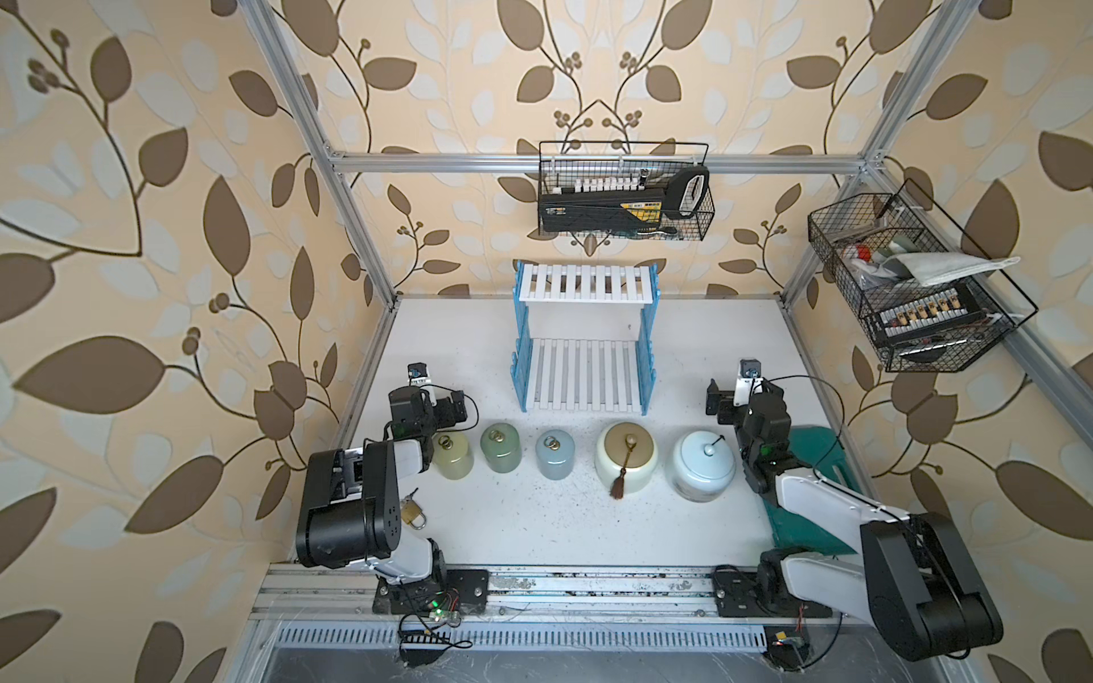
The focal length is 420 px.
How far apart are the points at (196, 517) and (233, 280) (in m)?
0.37
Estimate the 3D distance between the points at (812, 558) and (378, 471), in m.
0.63
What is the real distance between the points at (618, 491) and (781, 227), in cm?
78.7
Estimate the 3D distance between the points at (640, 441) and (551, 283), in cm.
53.7
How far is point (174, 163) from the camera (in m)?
0.60
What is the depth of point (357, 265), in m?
1.12
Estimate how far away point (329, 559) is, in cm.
44.3
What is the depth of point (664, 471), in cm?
90.3
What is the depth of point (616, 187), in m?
0.85
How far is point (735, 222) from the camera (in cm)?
106.0
